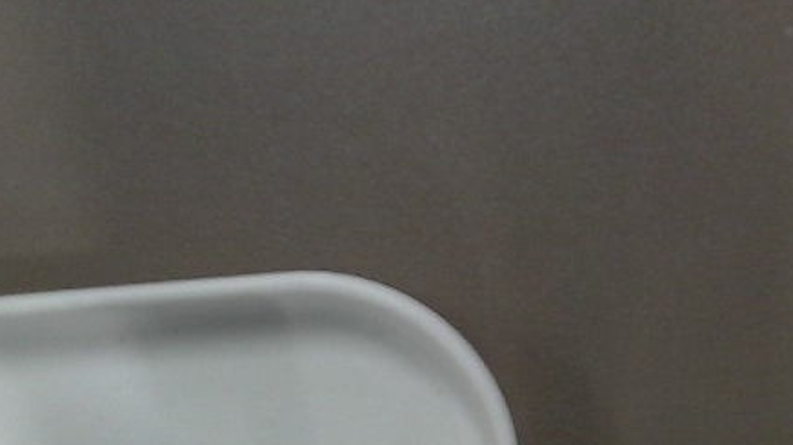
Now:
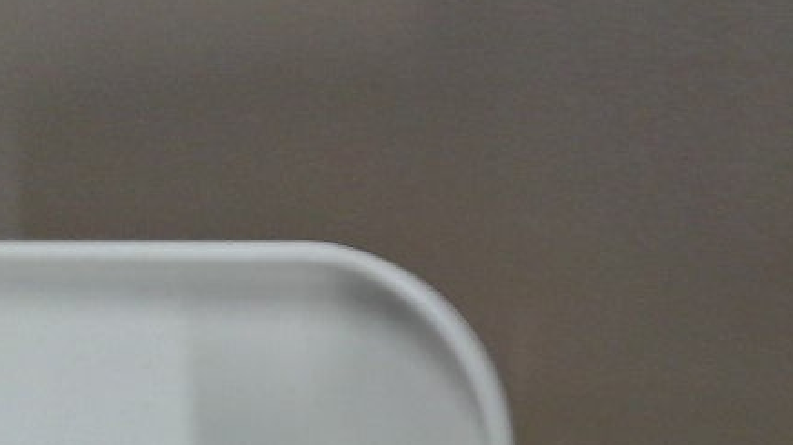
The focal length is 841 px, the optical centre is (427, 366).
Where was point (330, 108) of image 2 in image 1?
out of view
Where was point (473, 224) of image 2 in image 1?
out of view
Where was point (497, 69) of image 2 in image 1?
out of view
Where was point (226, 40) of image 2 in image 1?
out of view
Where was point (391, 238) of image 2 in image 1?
out of view
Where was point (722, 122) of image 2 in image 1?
out of view
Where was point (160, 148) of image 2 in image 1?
out of view
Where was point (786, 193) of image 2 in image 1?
out of view
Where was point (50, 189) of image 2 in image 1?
out of view
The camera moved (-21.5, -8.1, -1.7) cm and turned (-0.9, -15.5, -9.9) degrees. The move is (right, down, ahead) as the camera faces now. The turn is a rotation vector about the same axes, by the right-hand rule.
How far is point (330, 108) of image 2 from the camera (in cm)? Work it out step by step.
Match in image 1: out of view, so can't triangulate
Estimated depth ≈ 24.1 cm
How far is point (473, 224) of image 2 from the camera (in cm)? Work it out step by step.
Match in image 1: out of view, so can't triangulate
Estimated depth ≈ 23.2 cm
